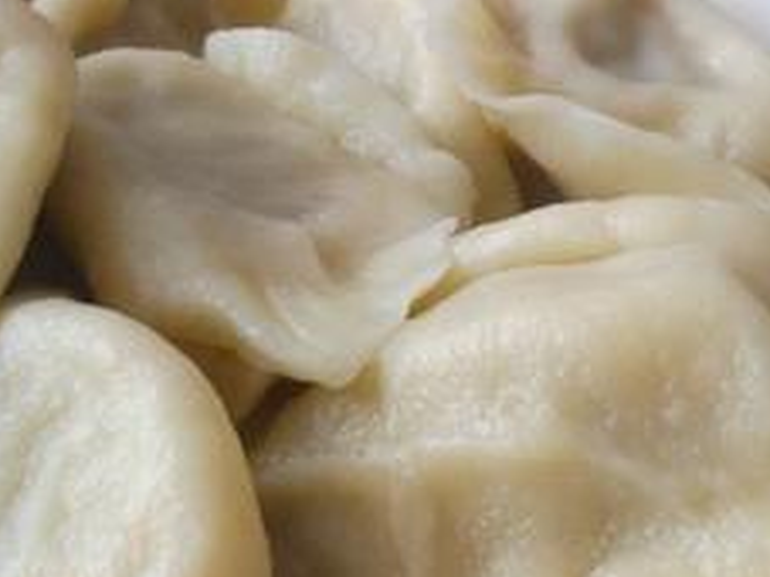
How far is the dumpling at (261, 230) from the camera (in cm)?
25.4
